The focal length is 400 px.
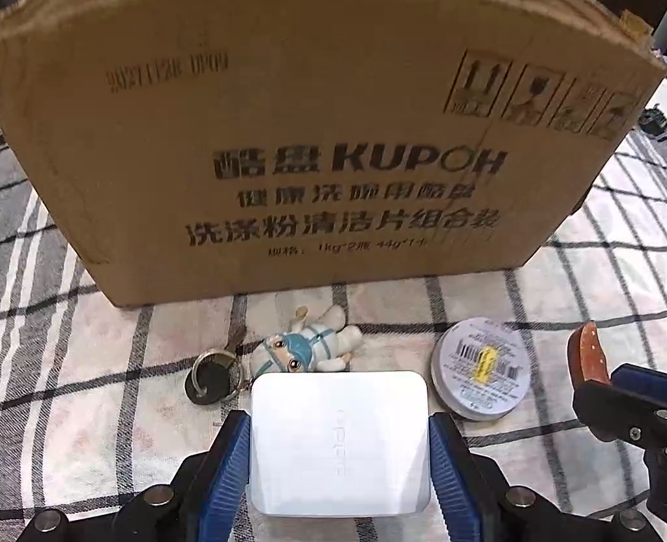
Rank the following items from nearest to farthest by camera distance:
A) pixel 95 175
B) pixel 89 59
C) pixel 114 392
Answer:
pixel 89 59, pixel 95 175, pixel 114 392

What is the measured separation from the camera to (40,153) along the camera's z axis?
95 mm

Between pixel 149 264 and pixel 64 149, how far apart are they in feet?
0.228

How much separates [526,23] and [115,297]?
0.198 meters

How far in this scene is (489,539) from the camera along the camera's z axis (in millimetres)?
61

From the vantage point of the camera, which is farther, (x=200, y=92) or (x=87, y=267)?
(x=87, y=267)

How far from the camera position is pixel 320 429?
0.361ft

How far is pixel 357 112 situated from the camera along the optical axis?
112mm

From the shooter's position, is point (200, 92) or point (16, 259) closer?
point (200, 92)

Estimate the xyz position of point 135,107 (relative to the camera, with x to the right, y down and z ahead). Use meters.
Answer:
(-0.054, -0.047, 0.094)

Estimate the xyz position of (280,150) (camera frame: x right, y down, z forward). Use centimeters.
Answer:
(-1.6, -3.8, 12.0)

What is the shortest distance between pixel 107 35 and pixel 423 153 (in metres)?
0.104

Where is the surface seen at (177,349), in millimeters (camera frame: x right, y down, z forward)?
(-76, 37, 180)

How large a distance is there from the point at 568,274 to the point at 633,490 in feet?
0.473

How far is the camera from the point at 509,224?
0.579ft

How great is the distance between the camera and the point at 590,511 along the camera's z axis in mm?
150

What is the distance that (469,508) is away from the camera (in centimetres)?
7.0

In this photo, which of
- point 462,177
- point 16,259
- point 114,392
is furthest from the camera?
point 16,259

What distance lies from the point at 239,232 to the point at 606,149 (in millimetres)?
156

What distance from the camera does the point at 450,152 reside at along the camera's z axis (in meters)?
0.131

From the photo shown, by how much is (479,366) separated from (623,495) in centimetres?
12.8

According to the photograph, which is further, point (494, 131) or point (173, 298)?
point (173, 298)

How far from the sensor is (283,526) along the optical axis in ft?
0.469
